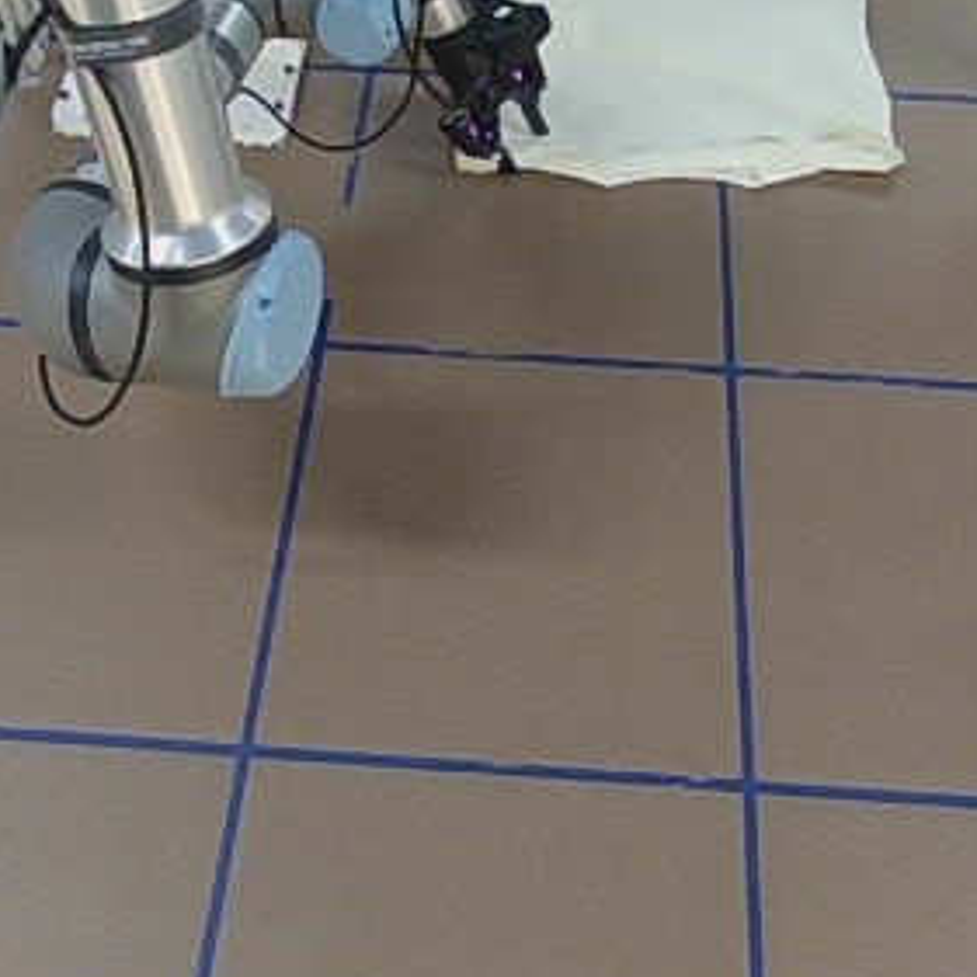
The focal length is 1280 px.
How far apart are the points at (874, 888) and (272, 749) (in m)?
0.472
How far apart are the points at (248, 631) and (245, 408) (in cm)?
22.7
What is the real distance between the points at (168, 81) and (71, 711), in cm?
54.1
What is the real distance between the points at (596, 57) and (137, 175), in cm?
81.5
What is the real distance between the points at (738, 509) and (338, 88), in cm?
67.5
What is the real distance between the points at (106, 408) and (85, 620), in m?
0.218
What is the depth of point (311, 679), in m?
1.056
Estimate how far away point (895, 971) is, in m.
0.929
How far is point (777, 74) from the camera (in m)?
1.462
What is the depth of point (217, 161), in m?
0.812
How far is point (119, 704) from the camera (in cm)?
103.9
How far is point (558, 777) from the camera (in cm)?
100.6
